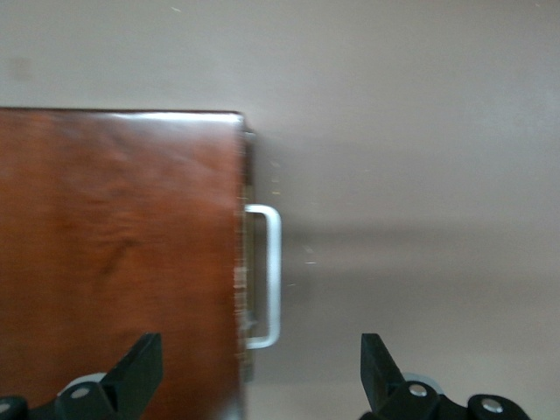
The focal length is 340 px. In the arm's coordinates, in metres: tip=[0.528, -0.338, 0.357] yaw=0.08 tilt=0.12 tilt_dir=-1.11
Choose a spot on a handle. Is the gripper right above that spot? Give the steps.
Handle: at (273, 218)
Going straight down, the gripper lands at: (265, 207)
Offset right in the image: about 0.011 m
Offset up in the image: about 0.005 m (as if seen from straight overhead; perspective puts the point's pixel below the landing spot)
Image right, in the arm's axes = (cos(yaw), sin(yaw)) = (cos(0.08), sin(0.08)) = (0.997, 0.080)
Image up, in the arm's axes = (-sin(yaw), cos(yaw)) = (-0.080, 0.997)
Move = offset right * image right + offset up * image up = 0.011 * (0.997, 0.080) + 0.005 * (-0.080, 0.997) = (0.011, 0.006) m
Target = tip + move = (0.528, -0.338) + (0.011, 0.006) = (0.539, -0.332) m
Distance to move = sqrt(0.011^2 + 0.006^2) = 0.013 m
Lined up (within 0.02 m)? 0.013 < 0.02, so yes
